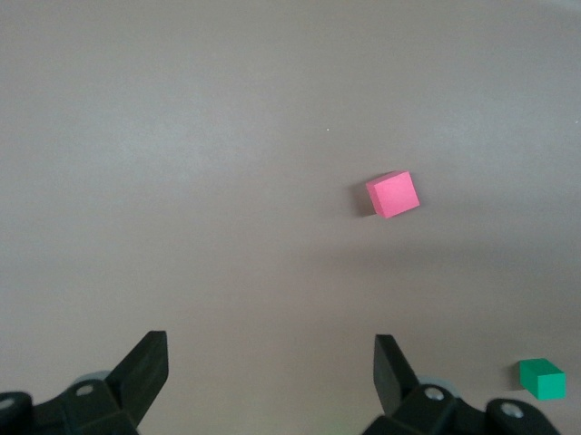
depth to the spot at pixel (347,178) (millimeters):
616
the spot at pixel (201,297) depth (millimeters):
648
the spot at pixel (12,247) camera depth (millimeters):
629
closest between the spot at pixel (76,23) and the spot at pixel (130,338):
spot at pixel (76,23)
distance from the spot at pixel (76,23) to the spot at pixel (347,178) (millimeters):
515
camera depth of the spot at pixel (214,350) (millimeters):
664
the spot at pixel (135,191) observed depth (millimeters):
615
